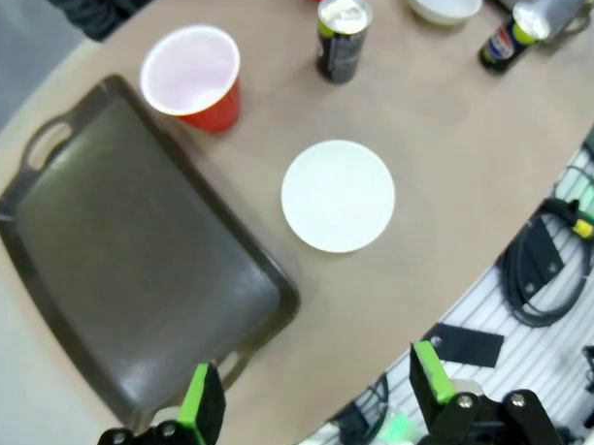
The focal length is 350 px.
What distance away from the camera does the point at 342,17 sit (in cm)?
29.3

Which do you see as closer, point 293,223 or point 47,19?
point 293,223

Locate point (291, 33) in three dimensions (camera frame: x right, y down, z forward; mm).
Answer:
(-7, -245, 412)

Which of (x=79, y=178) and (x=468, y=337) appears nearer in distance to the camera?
(x=79, y=178)

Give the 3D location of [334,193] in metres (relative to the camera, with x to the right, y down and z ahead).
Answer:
(0.037, -0.029, 0.349)

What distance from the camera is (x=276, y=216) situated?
39.3cm

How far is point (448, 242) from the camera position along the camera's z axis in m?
0.386

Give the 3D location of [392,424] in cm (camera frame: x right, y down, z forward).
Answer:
(15.6, 33.0, 49.7)

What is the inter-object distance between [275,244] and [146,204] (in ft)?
0.531

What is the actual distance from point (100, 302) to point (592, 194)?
872 millimetres

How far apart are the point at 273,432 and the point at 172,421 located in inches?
13.20

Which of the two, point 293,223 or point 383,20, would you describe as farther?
point 383,20

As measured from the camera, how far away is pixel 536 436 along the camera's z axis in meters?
0.066

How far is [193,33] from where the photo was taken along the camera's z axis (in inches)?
12.02

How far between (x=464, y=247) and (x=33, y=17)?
2.149m

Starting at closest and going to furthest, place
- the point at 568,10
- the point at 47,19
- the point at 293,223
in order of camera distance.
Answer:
1. the point at 293,223
2. the point at 568,10
3. the point at 47,19

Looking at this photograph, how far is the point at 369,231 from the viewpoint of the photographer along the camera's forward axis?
0.340 m

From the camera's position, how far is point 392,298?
0.383 meters

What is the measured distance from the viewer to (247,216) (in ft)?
1.292

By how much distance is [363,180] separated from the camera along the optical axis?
34.9 cm

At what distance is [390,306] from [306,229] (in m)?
0.137

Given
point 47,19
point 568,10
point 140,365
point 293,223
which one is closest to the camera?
point 293,223

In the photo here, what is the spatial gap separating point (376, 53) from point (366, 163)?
170 mm
